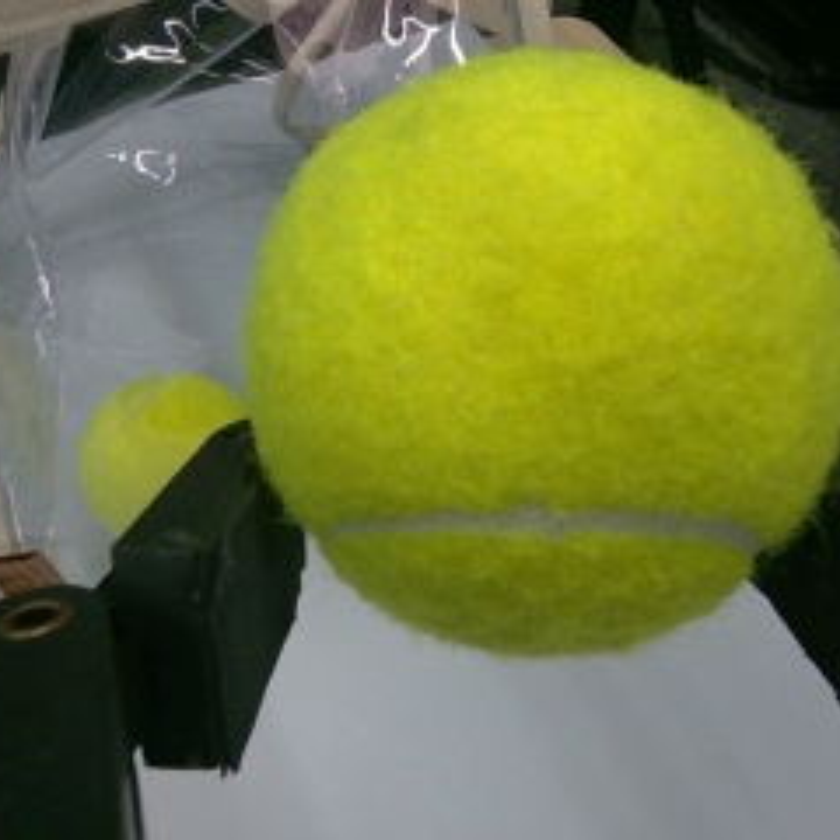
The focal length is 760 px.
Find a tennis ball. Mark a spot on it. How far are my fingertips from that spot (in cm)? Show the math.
Where the fingertips would meet: pixel (523, 477), depth ≈ 11.2 cm
Tennis ball: pixel (162, 411), depth ≈ 26.3 cm
Forward = object depth − fingertip depth = 26.3 − 11.2 = 15.1 cm
Right of the fingertips ≈ -11.3 cm
Down from the fingertips ≈ -1.2 cm
Distance = √(forward² + right² + down²) = √(15.1² + (-11.3)² + (-1.2)²) = 18.9 cm
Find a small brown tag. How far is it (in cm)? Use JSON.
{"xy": [36, 568], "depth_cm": 24.9}
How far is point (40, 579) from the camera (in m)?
0.255
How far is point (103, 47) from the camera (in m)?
0.344
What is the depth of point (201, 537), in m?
0.071
